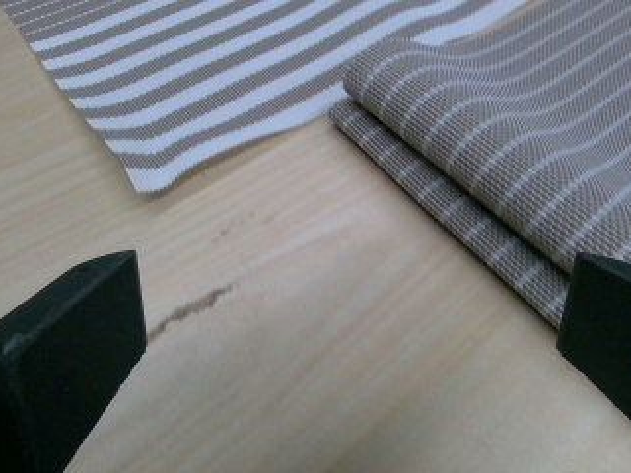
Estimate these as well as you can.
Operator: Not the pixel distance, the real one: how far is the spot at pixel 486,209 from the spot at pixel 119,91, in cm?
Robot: 19.4
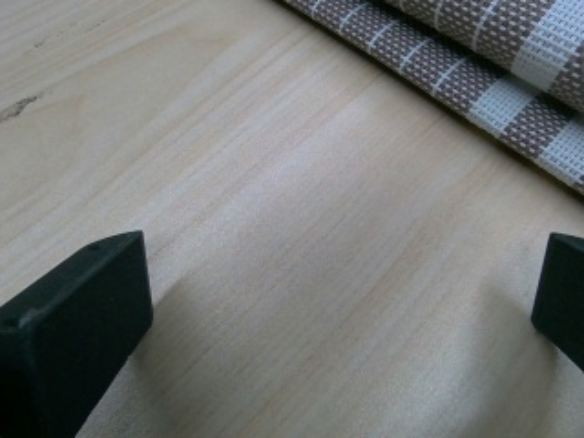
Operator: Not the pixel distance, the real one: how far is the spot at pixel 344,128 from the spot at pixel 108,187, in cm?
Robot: 7.2
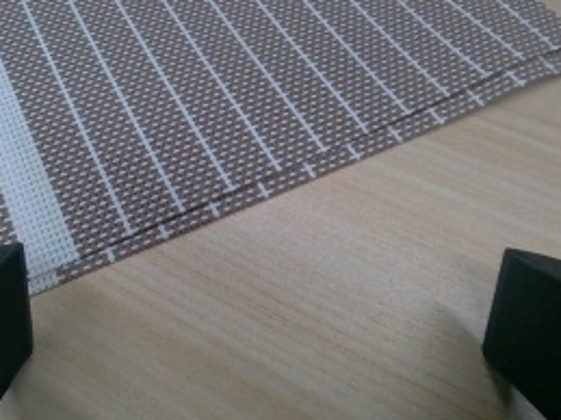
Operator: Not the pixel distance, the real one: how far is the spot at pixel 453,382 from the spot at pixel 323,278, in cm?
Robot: 3.2
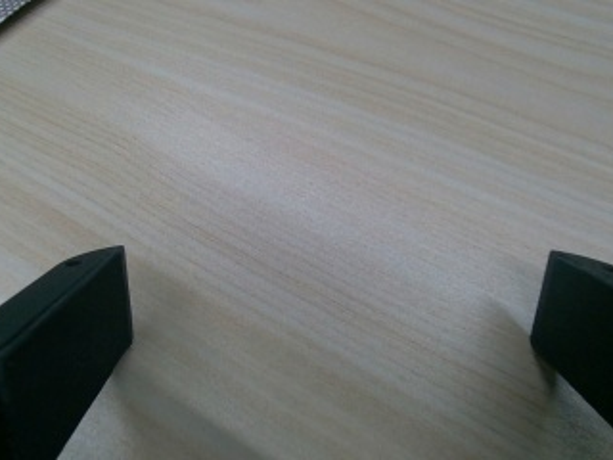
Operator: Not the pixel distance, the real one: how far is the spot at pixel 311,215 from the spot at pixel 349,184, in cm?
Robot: 1.4
